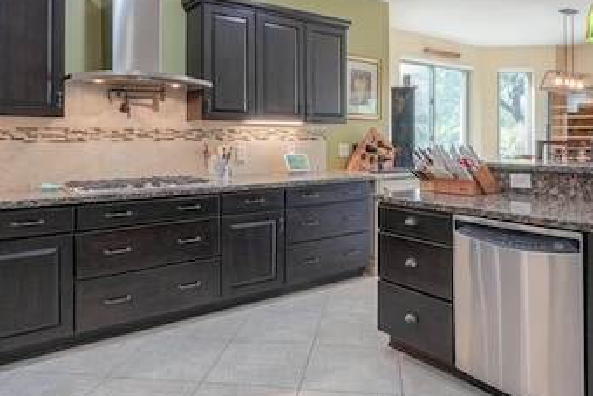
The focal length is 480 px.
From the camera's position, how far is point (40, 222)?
272cm

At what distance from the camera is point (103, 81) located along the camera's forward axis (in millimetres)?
3243

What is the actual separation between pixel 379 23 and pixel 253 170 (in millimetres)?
2283

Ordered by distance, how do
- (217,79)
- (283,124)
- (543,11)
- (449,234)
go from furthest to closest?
(543,11), (283,124), (217,79), (449,234)

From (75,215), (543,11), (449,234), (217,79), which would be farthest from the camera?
(543,11)

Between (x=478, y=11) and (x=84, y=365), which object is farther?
(x=478, y=11)

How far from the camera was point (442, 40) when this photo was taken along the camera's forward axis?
678 centimetres

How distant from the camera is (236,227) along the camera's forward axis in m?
3.42

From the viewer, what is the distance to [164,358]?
2.83m

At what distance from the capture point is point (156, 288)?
10.3 feet

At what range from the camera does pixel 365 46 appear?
4.96m

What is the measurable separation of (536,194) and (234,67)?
2349 millimetres

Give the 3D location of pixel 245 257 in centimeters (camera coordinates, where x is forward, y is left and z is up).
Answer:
(349, 35, -40)

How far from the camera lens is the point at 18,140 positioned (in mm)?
3185

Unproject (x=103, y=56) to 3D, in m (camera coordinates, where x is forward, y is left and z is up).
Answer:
(3.39, 1.37, 1.02)

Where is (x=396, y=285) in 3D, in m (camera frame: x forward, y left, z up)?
(2.72, -0.57, -0.47)

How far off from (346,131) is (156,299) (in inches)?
103

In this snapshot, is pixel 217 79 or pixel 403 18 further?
pixel 403 18

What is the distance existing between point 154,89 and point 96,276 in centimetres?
143

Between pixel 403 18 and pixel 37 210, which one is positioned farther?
pixel 403 18

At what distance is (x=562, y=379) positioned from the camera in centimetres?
201

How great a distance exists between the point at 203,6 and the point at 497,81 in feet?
18.2

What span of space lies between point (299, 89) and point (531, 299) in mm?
2636
